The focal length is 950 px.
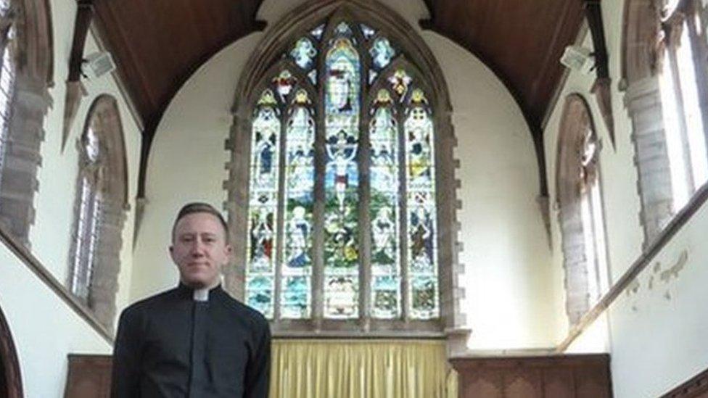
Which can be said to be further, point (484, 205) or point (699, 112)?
point (484, 205)

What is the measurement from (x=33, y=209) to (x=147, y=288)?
301 centimetres

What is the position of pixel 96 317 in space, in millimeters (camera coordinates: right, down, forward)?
(-2489, 1148, 9203)

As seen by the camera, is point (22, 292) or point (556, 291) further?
point (556, 291)

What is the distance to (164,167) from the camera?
10.9m

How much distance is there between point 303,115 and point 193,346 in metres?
9.67

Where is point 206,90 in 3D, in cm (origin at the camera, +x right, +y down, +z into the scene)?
(-175, -129, 1129)

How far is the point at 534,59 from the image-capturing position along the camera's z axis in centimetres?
1030

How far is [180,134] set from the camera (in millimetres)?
11086

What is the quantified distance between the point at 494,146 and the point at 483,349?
2412 millimetres

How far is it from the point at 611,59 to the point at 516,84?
9.93 ft

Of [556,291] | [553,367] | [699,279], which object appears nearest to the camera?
[699,279]

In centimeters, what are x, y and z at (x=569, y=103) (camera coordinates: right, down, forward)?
(216, -96, 955)

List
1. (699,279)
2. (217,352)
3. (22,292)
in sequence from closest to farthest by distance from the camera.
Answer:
(217,352) < (699,279) < (22,292)

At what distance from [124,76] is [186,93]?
1481 millimetres

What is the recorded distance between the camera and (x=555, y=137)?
33.9 feet

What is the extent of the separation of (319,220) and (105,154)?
248cm

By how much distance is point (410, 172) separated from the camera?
36.6 feet

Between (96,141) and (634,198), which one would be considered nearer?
(634,198)

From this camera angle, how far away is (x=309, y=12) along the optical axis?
11.5m

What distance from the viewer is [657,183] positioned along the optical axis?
7.27m

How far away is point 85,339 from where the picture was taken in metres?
8.76

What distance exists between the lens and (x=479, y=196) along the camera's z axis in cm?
1078
